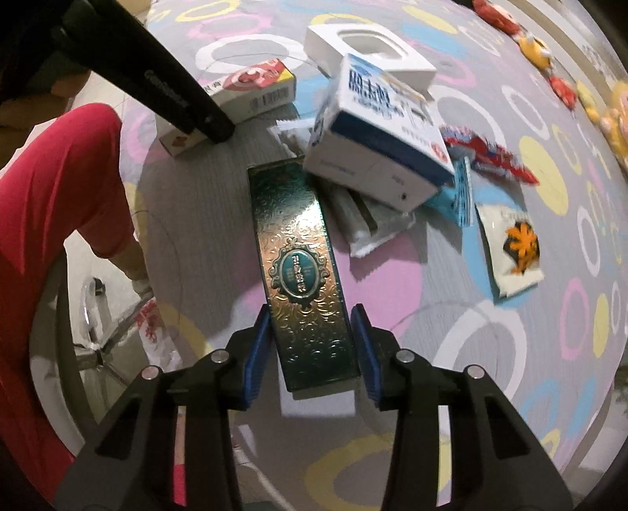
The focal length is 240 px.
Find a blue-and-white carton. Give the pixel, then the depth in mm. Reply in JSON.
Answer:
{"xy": [377, 146], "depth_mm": 91}

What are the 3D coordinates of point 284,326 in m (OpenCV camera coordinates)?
(-0.013, 0.032, 0.101)

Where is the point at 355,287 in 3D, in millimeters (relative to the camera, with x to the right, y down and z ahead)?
(23, 19, 133)

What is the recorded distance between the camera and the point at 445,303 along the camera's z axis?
0.135 meters

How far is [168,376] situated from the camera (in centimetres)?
6.3

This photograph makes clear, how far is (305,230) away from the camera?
114 millimetres

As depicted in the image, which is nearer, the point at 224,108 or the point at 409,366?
the point at 409,366

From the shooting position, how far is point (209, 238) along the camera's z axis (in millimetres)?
132

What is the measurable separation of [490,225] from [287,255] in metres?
0.153

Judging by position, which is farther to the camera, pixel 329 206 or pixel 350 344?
pixel 329 206

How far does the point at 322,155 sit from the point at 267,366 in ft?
0.362

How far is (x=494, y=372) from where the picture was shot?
0.413ft

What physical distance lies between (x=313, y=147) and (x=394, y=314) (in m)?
0.099

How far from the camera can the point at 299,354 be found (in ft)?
0.321

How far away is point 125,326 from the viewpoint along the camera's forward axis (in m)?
0.509

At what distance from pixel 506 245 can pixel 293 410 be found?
0.186 m

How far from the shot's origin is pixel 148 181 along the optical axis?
14.3 cm

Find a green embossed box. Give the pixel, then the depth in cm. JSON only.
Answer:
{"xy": [302, 275], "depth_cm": 10.7}

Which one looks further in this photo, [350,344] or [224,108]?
[224,108]
